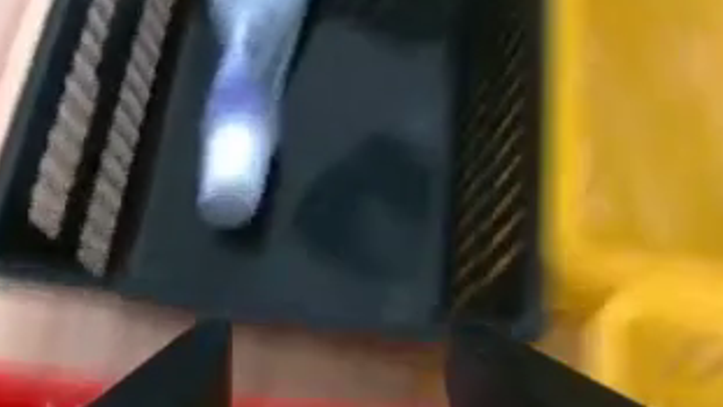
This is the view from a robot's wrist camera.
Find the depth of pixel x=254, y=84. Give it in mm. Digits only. 197
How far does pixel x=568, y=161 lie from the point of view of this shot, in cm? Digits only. 15.1
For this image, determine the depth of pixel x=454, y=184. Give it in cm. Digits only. 20.5
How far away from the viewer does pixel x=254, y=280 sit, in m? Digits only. 0.195
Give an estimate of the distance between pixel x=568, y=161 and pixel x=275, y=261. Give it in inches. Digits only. 3.2
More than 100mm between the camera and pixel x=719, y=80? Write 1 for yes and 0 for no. 1
